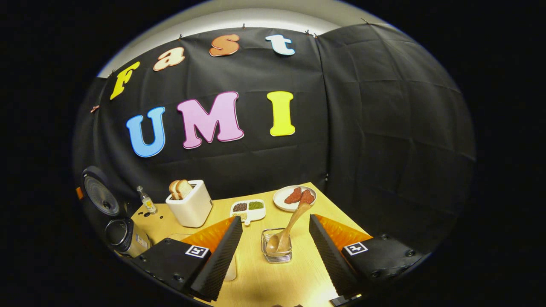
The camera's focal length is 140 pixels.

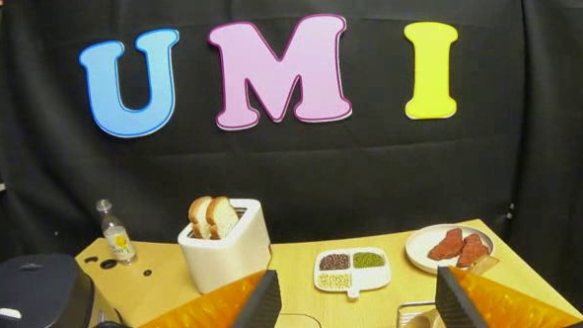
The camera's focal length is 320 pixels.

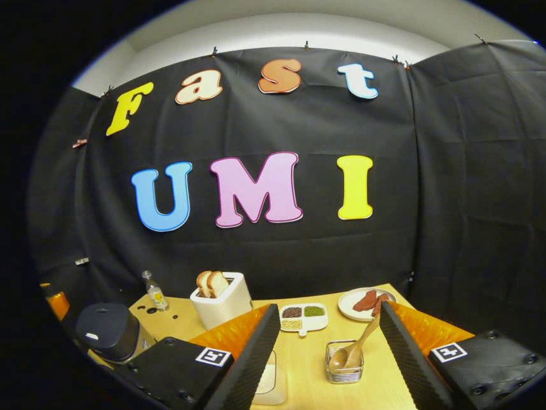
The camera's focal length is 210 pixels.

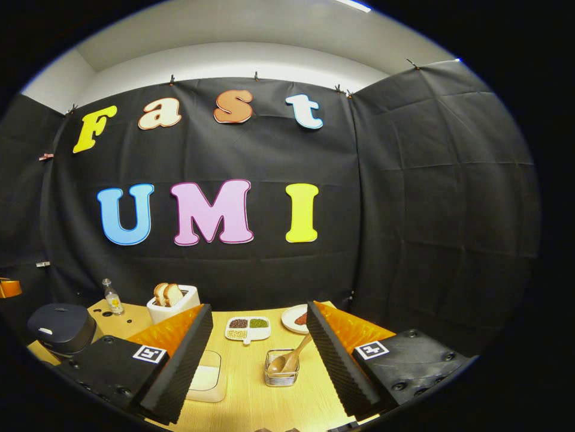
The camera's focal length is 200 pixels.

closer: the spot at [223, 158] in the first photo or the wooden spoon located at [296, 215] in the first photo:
The wooden spoon located at [296, 215] in the first photo.
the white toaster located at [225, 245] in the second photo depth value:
55.5 cm.
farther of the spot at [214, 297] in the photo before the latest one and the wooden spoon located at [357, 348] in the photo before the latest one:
The spot at [214, 297] in the photo before the latest one.
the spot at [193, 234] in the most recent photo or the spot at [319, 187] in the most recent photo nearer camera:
The spot at [193, 234] in the most recent photo.
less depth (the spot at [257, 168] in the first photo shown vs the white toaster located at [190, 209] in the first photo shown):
The white toaster located at [190, 209] in the first photo shown.
